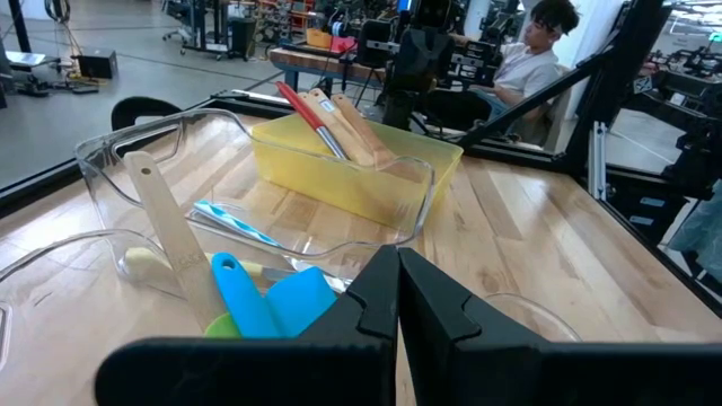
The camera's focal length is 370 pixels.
From the viewpoint of this photo, the spot at pixel (169, 229) is 19.6 centimeters away.
From the viewpoint of this photo, the spot at pixel (659, 209) is 74.7 centimeters away.
From the viewpoint of this photo, the spot at pixel (485, 222) is 44.4 centimeters away.
From the viewpoint of this photo, the spot at pixel (601, 87) is 66.6 centimeters away.
From the viewpoint of this photo, the spot at pixel (672, 181) is 72.3 centimeters away.
From the viewpoint of this photo, the spot at pixel (60, 168) is 37.1 centimeters away.
Looking through the camera, the spot at pixel (85, 350) is about 21.5 centimeters away.
